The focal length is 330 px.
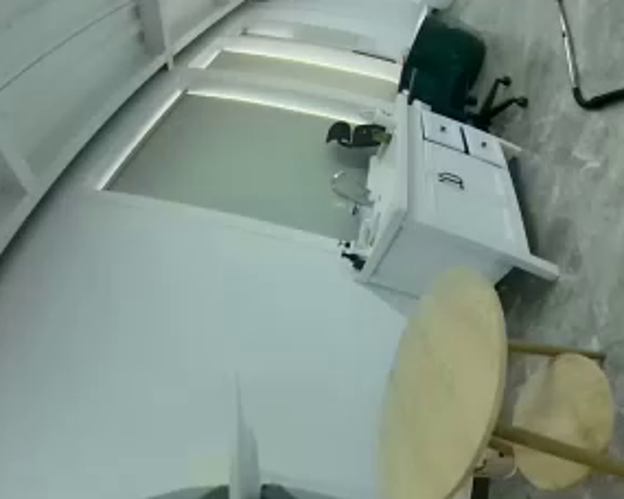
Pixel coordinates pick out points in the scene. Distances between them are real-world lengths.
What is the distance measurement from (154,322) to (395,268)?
45.62 inches

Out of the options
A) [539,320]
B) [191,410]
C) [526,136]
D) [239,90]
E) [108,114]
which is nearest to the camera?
[191,410]

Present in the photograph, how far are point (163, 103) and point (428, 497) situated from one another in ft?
10.48

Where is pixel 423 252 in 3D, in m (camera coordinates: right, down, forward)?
(0.488, 0.005, 1.459)

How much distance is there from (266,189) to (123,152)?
3.724 ft

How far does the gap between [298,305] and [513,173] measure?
5.201 ft

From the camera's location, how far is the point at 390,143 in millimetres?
2026

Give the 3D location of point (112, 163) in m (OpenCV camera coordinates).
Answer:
(-1.399, -0.686, 2.158)

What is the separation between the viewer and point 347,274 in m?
1.71

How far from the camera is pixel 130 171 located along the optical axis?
7.329ft

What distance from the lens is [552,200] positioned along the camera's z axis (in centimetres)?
155.5

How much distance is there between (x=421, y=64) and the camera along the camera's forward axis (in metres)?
2.60

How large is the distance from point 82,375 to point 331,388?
112.5cm

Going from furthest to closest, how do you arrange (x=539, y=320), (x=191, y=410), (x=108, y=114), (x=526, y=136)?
(x=108, y=114), (x=526, y=136), (x=539, y=320), (x=191, y=410)

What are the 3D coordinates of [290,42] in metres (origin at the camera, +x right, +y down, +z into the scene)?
(-0.178, -2.307, 3.549)

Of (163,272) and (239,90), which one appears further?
(239,90)

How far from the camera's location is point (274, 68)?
3.38 m

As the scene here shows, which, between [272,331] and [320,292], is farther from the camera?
[320,292]

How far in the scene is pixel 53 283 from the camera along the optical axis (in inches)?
56.10

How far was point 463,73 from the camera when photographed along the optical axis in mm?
2117

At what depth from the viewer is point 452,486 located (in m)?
0.47

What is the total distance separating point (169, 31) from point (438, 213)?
9.360ft

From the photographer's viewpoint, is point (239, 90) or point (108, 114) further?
point (239, 90)
